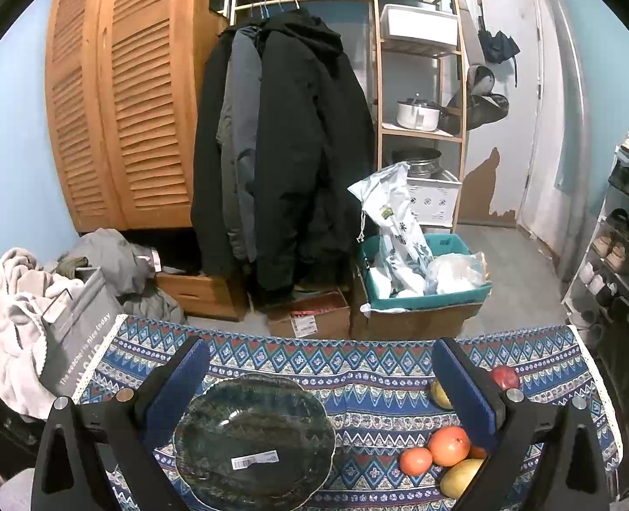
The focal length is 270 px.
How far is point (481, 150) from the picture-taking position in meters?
1.40

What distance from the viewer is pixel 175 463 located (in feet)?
0.88

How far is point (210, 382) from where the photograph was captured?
0.43 metres

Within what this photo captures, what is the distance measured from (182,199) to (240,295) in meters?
0.43

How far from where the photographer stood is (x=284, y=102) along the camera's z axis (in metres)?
0.54

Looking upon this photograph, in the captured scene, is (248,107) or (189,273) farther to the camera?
(189,273)

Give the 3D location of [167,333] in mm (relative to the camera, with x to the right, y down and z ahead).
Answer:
(-322, 168, 505)

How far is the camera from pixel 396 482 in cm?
26.1

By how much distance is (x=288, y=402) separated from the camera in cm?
37.4

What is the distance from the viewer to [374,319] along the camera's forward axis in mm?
660

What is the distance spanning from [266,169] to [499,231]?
176.9cm

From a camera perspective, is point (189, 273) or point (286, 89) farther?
point (189, 273)

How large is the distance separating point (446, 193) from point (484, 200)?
1.12 meters

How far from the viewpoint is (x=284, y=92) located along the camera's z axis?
529 millimetres

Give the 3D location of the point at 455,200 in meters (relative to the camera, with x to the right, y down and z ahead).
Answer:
(0.472, -0.185, 0.798)

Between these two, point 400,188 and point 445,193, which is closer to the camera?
point 400,188

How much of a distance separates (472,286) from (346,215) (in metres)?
0.40
